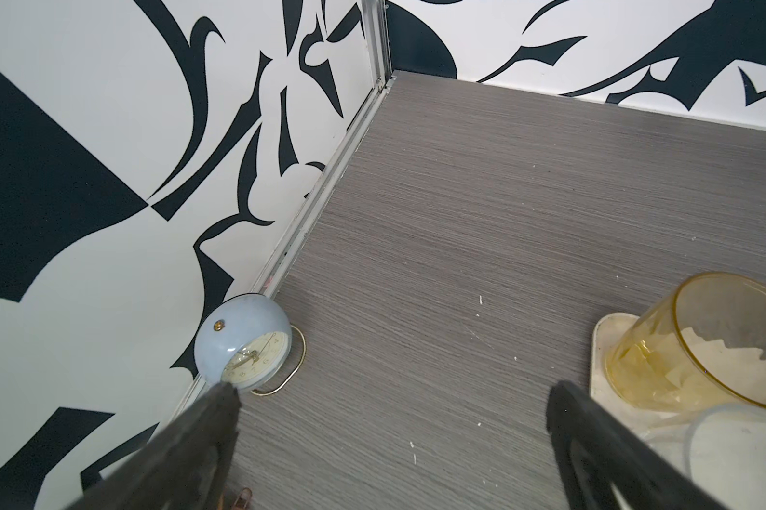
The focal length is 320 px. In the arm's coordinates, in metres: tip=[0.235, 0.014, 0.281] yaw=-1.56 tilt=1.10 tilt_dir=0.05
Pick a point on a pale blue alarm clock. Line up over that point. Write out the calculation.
Pale blue alarm clock: pixel (245, 333)
Going straight down, the gripper lands at: (407, 451)
Gap right in the picture ≈ -0.142 m
Gap up in the picture ≈ 0.082 m
Picture right, in the arm's axes = (cos(yaw), sin(yaw)) = (cos(-1.56), sin(-1.56)) = (0.011, -1.000)
Picture up, in the arm's axes = (-sin(yaw), cos(yaw)) = (1.000, 0.011)
Move = gap right × picture right + gap up × picture up = -0.142 × (0.011, -1.000) + 0.082 × (1.000, 0.011) = (0.080, 0.143) m
Target = tip + move = (0.235, 0.014) + (0.080, 0.143) = (0.315, 0.157) m
Distance to move = √(0.080² + 0.143²) = 0.164 m
Lined up before the move (within 0.02 m)? 0.164 ≥ 0.02, so no
